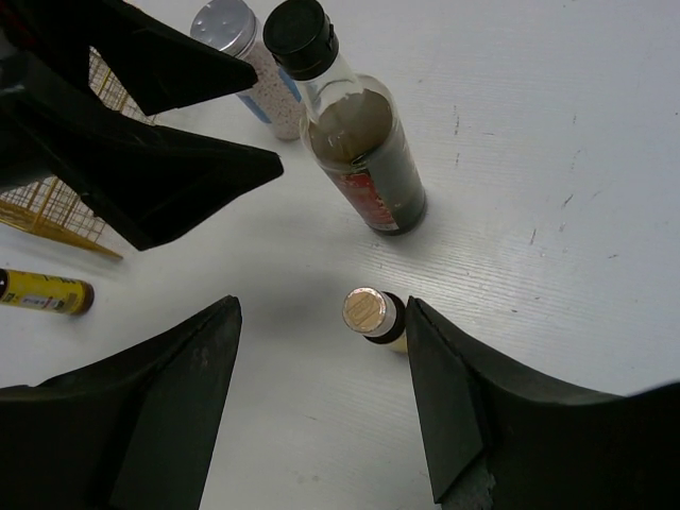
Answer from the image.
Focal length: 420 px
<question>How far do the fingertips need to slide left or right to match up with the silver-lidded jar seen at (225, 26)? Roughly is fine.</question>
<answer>Close to 9 cm to the left.</answer>
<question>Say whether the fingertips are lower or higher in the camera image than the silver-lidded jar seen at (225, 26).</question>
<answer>The fingertips are lower in the camera image.</answer>
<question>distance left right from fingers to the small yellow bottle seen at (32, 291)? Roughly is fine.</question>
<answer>Around 33 cm to the left.</answer>
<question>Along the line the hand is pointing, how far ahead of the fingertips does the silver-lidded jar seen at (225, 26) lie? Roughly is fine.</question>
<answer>Something like 28 cm.</answer>
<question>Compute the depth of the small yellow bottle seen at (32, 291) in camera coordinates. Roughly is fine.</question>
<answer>Its depth is about 45 cm.</answer>
